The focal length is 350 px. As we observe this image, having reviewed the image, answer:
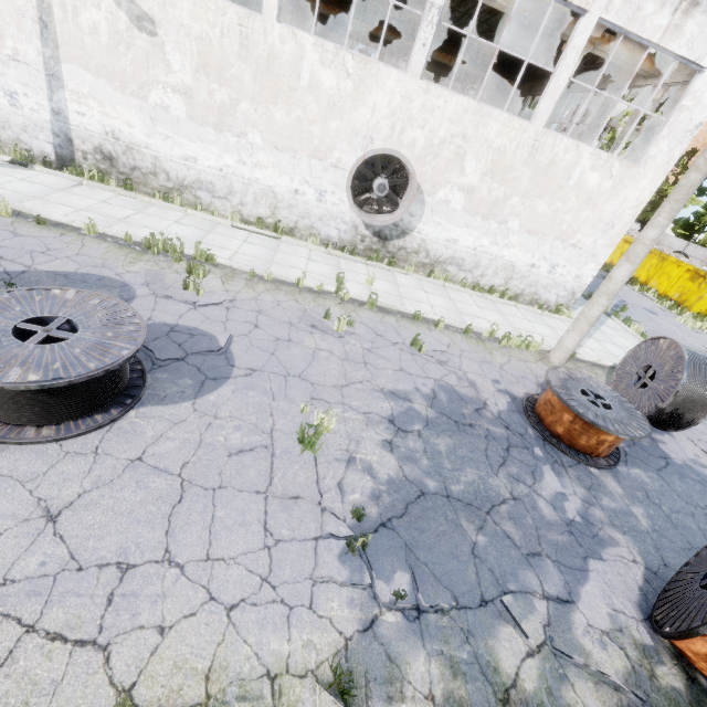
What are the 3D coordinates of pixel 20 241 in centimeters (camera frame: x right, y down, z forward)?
(-682, -230, 724)

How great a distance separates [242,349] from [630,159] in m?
34.2

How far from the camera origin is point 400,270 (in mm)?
12555

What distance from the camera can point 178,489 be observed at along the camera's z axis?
408 centimetres

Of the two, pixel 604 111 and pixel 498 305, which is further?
pixel 604 111

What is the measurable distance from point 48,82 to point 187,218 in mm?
4900

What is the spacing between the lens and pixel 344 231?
12398 millimetres

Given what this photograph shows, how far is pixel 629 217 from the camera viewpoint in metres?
12.4

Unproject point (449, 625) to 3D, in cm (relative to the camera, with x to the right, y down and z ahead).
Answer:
(102, 290, 376)

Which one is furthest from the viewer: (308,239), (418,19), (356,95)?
(418,19)

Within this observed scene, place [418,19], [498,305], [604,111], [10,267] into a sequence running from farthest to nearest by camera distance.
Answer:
[418,19], [604,111], [498,305], [10,267]

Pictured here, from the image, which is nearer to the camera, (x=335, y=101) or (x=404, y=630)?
(x=404, y=630)

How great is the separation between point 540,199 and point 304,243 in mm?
8147

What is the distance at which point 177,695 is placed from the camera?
9.11 feet

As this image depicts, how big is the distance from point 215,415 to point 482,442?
4553mm

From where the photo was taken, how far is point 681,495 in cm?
686

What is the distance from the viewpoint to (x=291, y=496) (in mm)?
4387

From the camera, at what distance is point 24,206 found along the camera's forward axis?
26.9ft

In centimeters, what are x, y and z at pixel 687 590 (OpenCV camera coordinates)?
(410, 291, 434)

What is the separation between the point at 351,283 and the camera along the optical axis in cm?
1046

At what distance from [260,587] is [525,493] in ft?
14.0

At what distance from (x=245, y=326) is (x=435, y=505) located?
481 cm

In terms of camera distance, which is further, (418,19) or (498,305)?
(418,19)
